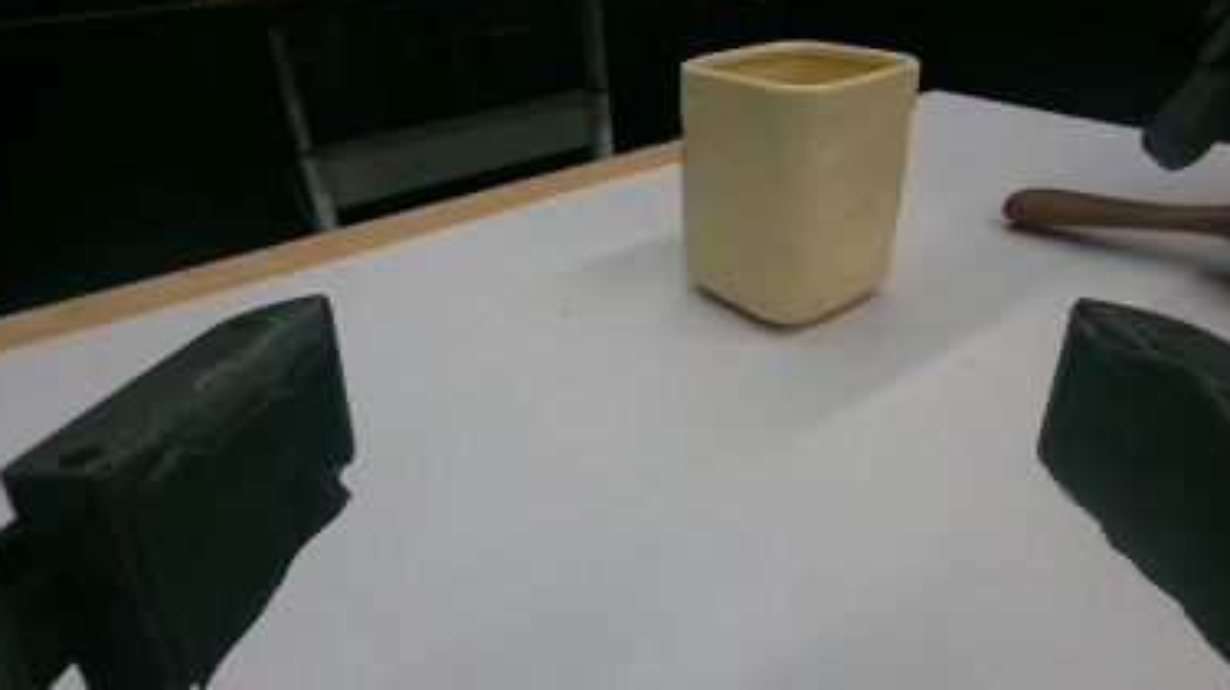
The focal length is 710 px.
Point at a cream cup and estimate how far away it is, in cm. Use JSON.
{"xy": [796, 181], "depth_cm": 28.6}
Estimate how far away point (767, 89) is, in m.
0.274
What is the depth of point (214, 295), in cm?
38.8
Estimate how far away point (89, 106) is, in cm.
133.6
